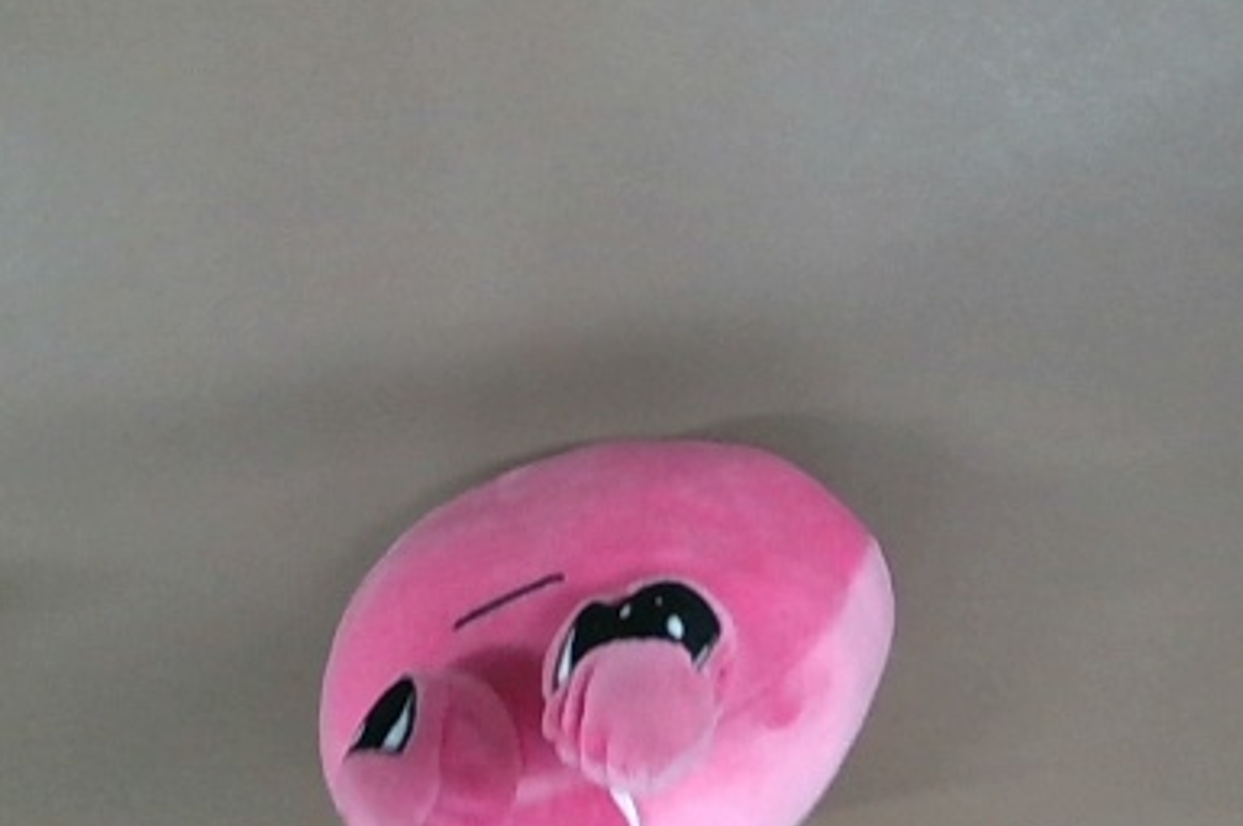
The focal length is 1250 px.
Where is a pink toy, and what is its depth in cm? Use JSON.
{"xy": [605, 675], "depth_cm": 28.9}
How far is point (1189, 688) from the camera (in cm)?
47.4
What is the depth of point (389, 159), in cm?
45.5
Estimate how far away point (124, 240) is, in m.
0.465
